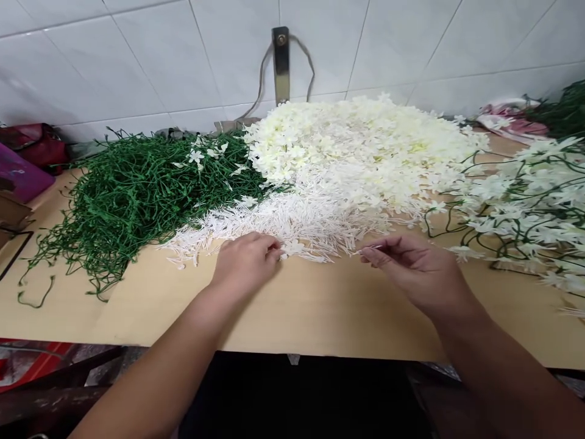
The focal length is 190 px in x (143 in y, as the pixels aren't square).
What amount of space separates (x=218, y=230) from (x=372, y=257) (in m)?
0.24

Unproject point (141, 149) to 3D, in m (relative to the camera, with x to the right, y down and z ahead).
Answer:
(-0.286, -0.178, 0.320)

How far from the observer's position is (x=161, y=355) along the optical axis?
0.15 meters

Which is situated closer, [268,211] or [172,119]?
[268,211]

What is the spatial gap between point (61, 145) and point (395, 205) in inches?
35.24

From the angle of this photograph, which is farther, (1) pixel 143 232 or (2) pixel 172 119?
(2) pixel 172 119

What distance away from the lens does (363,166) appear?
386 mm

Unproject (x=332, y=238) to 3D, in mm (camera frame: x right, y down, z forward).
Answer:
(58, 39, 311)

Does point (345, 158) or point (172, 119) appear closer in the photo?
point (345, 158)

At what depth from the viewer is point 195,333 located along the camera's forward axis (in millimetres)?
167

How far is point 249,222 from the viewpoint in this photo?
1.088 feet

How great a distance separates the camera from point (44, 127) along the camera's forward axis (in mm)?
424

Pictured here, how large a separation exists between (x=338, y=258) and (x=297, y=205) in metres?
0.12

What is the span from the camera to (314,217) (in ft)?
1.05

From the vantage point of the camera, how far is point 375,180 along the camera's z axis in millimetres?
370

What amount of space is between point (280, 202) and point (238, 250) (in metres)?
0.15

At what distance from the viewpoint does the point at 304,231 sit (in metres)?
0.32

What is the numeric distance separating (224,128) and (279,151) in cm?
23.8

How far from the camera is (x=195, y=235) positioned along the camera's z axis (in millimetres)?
314

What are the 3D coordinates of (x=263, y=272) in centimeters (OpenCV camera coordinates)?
(-3.6, 8.5, 23.0)

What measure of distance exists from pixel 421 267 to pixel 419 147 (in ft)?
1.18
